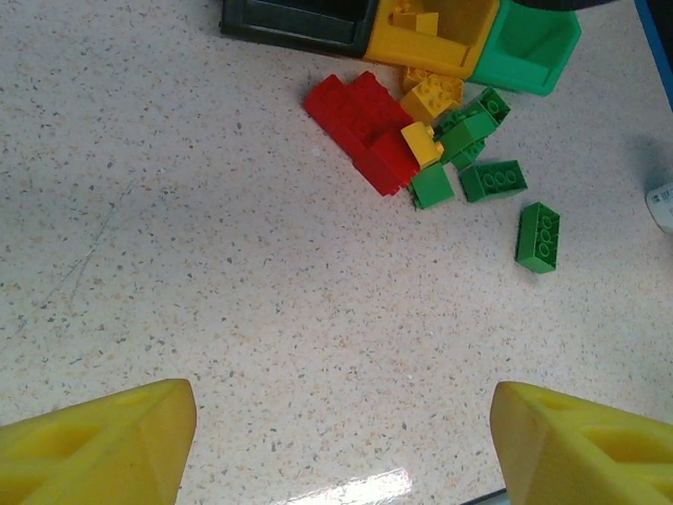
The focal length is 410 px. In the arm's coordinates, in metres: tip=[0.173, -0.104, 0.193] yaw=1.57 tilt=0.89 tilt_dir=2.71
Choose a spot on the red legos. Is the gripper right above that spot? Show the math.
Red legos: pixel (364, 125)
Going straight down, the gripper lands at: (205, 390)
Gap right in the picture ≈ 0.100 m
Gap up in the picture ≈ 0.206 m
Picture right, in the arm's axes = (cos(yaw), sin(yaw)) = (cos(1.57), sin(1.57)) = (0.001, 1.000)
Picture up, in the arm's axes = (-sin(yaw), cos(yaw)) = (-1.000, 0.001)
Move = gap right × picture right + gap up × picture up = 0.100 × (0.001, 1.000) + 0.206 × (-1.000, 0.001) = (-0.206, 0.100) m
New position = tip + move = (0.173, -0.104) + (-0.206, 0.100) = (-0.033, -0.004) m
Distance to move = √((-0.206)² + 0.100²) = 0.229 m
Lined up (within 0.02 m)? 0.229 ≥ 0.02, so no
